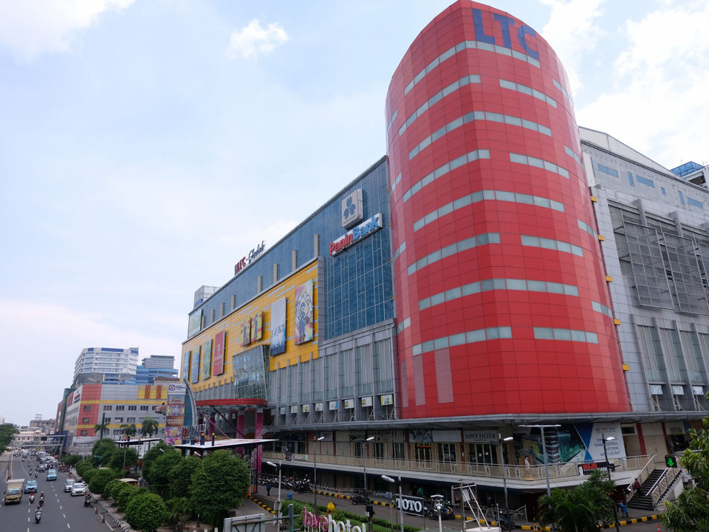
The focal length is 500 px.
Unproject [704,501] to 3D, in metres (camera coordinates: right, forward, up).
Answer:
(11.47, 16.26, -7.70)

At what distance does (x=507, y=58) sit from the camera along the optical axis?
54.4 meters

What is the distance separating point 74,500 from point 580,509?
244ft

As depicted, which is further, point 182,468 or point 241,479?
point 182,468

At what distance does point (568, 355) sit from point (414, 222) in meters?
20.9

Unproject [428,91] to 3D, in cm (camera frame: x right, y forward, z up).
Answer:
(849, 5670, 1994)

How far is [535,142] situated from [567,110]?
385 inches

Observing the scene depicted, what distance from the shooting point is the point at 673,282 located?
61.6 meters

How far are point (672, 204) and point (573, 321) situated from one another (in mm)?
36107

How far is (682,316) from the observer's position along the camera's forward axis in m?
60.5

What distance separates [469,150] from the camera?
5055 cm

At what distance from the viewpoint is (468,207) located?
161ft

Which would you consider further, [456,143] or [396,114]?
[396,114]

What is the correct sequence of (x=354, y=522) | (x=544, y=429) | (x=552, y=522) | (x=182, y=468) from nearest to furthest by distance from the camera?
(x=552, y=522)
(x=354, y=522)
(x=544, y=429)
(x=182, y=468)

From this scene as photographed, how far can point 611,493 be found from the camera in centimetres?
3718

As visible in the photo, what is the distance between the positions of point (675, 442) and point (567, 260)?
23.9 metres

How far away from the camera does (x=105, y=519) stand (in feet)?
178

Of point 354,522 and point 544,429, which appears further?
point 544,429

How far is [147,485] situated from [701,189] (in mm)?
94155

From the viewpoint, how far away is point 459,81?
53.4 meters

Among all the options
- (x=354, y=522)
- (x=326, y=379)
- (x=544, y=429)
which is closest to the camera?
(x=354, y=522)

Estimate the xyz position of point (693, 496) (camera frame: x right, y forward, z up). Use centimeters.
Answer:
(1111, 1626, -753)

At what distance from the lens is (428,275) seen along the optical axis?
5182 centimetres
